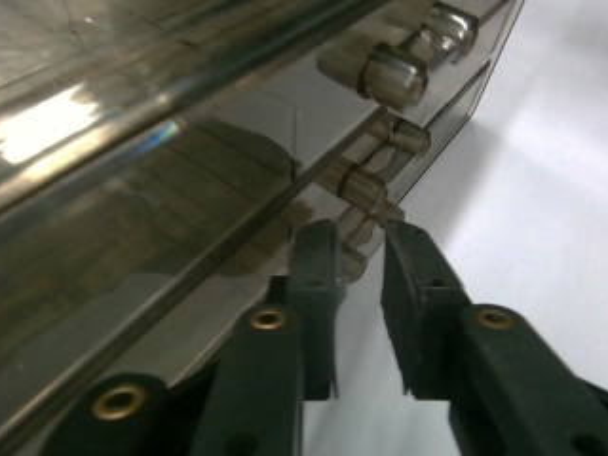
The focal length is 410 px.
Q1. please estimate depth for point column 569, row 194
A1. Depth: 18.3 cm.

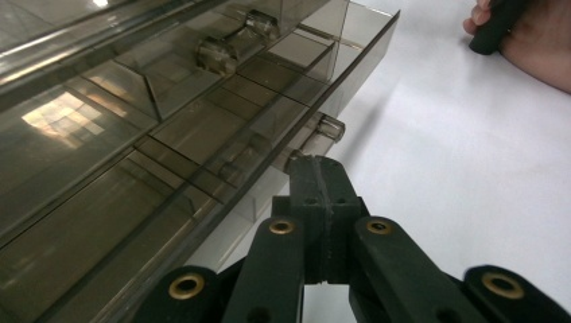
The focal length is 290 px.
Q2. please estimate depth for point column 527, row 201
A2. Depth: 17.8 cm.

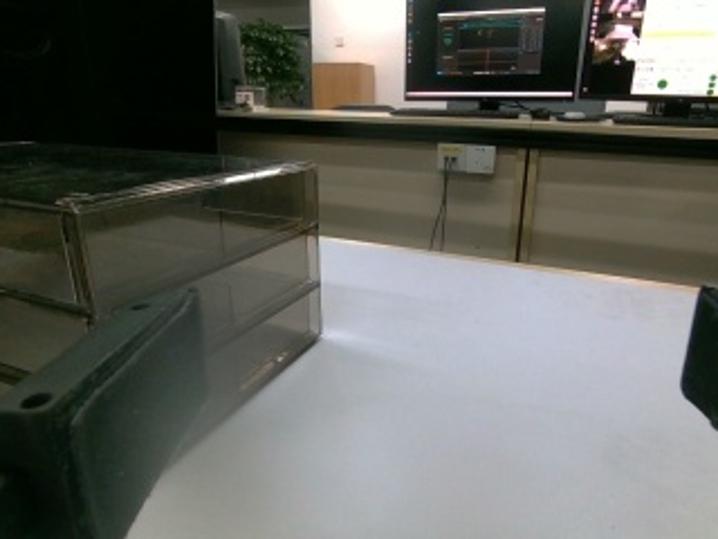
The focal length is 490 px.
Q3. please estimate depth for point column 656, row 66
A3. Depth: 112.4 cm.

